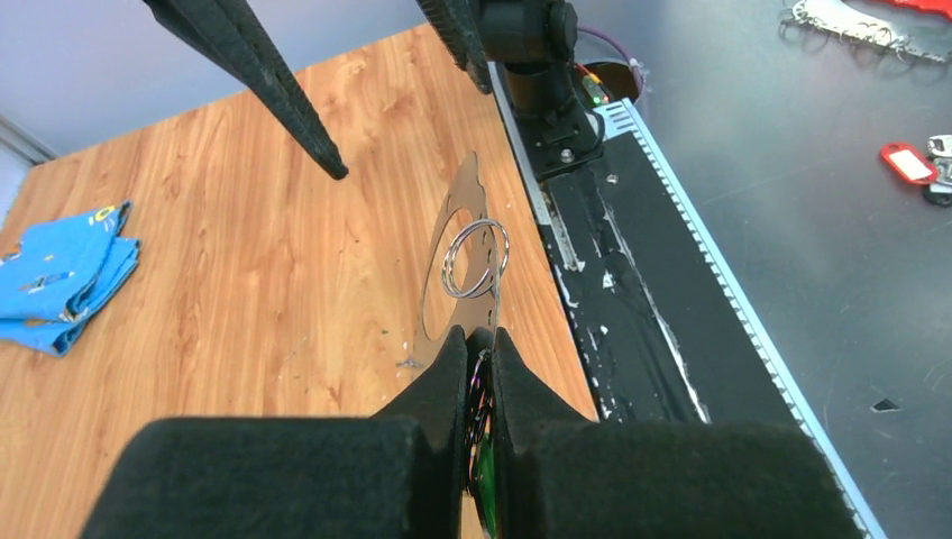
How far left or right should I steer the arm to line up with the red tag at 900,156? I need it in cm. Digits only. Use signs: + is right.
33.1
Tell me how much farther the gripper must advance to line up with the red tag at 900,156. I need it in cm. Digits only.
24.5
